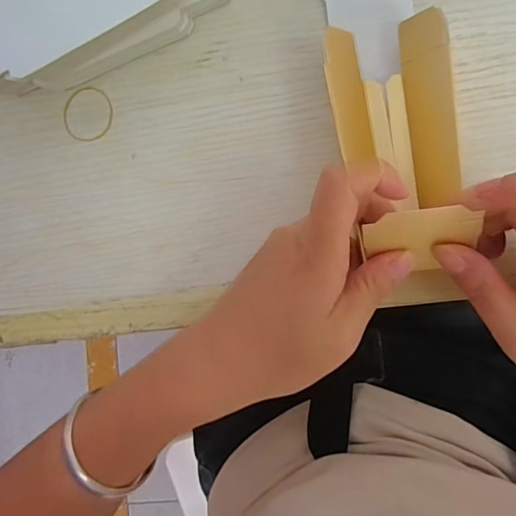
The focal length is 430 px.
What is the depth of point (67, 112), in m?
0.27
